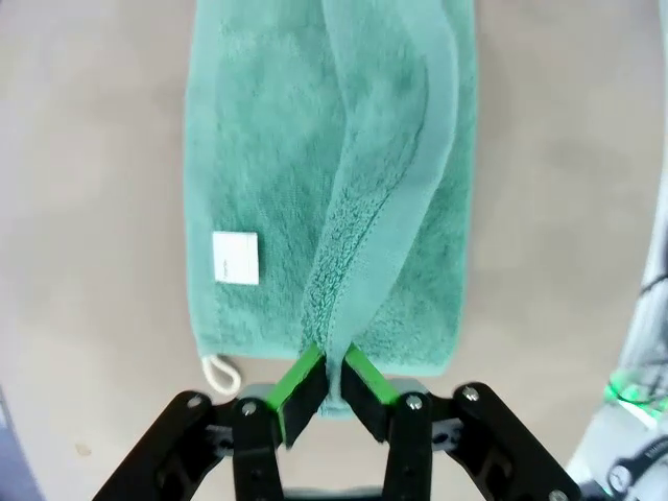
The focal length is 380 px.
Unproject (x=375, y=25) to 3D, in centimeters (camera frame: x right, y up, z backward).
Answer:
(2.4, 13.4, -19.1)

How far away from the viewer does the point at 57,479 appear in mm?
290

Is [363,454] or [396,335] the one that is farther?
[363,454]

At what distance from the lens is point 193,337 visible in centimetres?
25.1

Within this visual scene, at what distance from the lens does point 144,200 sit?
0.227 m

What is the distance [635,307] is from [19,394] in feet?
1.937

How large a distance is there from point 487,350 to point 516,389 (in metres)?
0.054

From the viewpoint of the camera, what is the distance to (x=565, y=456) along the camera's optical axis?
0.992 ft

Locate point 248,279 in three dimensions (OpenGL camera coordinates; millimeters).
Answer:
(-55, -15, -241)

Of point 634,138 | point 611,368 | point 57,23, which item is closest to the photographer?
point 57,23

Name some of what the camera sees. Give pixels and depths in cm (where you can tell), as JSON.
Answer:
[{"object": "white tag", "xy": [235, 258], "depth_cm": 23.8}, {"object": "towel", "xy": [344, 209]}]

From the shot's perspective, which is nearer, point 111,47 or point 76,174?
point 111,47

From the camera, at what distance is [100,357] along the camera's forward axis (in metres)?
0.253

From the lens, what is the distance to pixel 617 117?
22.2 cm

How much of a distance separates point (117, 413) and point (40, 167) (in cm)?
20.9

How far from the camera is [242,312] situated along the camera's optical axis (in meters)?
0.247

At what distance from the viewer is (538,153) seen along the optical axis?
229 millimetres

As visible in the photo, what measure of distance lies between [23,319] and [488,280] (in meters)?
0.377
